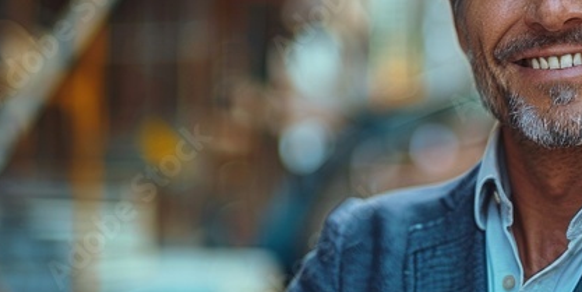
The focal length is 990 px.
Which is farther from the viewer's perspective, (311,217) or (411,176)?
(411,176)

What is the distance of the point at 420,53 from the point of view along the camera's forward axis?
5029cm

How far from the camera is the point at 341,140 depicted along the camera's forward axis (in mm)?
8653

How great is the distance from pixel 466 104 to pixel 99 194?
473 centimetres

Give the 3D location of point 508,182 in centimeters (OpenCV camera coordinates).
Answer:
(41, 7, 183)

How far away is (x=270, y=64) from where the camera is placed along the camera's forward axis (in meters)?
16.2

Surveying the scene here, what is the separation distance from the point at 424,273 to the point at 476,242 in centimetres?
11

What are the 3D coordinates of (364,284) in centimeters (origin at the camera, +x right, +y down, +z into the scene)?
(14, 25, 181)

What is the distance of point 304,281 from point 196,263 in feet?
18.1

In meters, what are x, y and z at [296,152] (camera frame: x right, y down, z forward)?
(0.10, 0.10, 14.90)

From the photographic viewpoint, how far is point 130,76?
913cm

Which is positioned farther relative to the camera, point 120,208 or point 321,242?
point 120,208

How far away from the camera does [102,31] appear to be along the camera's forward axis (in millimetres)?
5016

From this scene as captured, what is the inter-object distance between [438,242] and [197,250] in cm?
709

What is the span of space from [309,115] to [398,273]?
22.3m

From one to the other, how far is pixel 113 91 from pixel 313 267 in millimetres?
7594

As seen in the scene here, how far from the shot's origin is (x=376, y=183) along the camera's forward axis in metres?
18.3

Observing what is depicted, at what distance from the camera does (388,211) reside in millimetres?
1923

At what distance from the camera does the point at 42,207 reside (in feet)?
21.3

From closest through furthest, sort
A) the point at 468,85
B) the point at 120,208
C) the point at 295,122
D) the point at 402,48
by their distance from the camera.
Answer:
the point at 120,208, the point at 468,85, the point at 295,122, the point at 402,48

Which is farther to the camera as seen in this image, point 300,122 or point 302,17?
point 300,122

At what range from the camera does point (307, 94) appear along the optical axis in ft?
83.5

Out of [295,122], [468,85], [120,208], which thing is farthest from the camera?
[295,122]
